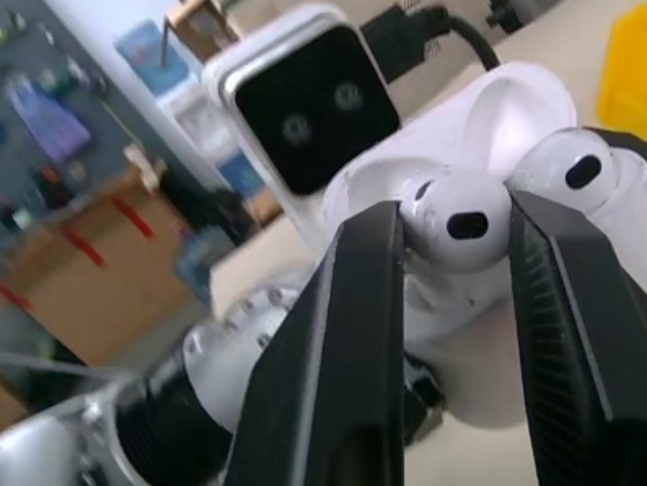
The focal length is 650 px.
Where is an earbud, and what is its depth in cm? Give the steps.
Location: (457, 211)
Edge pixels: (454, 170), (454, 271)
Apparent size = 271 − 170 = 101 px
Real size ≈ 1.5 cm
Depth = focal length × real size ÷ apparent size = 650 × 1.5 ÷ 101 = 9.7 cm
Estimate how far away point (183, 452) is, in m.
0.252
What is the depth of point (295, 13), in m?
0.197
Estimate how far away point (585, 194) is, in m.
0.112
